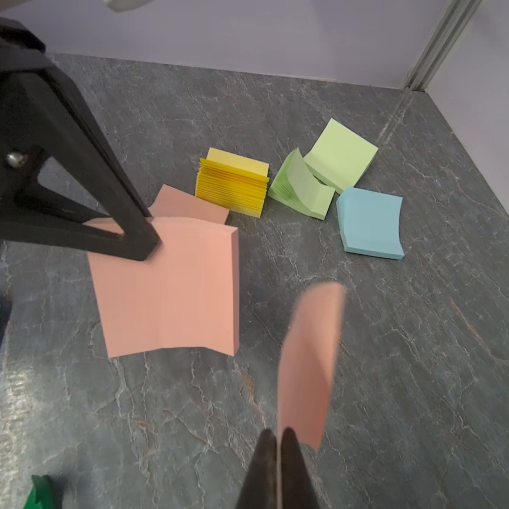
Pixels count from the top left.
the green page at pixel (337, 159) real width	8 cm
